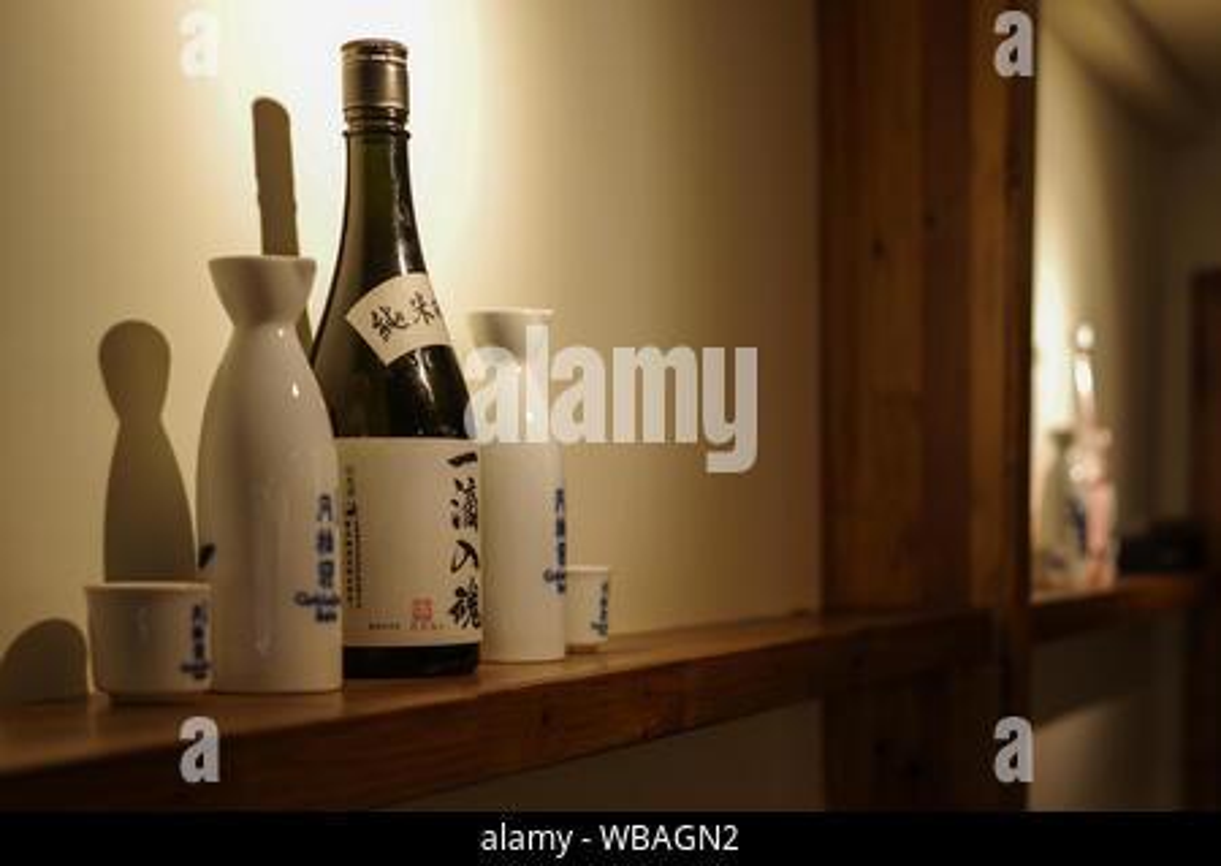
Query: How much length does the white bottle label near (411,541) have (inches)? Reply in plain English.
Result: Maybe 3.9 inches.
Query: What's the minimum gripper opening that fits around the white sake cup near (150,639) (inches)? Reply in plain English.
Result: Approximately 2.2 inches.
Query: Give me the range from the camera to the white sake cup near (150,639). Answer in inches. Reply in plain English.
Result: Roughly 37.1 inches.
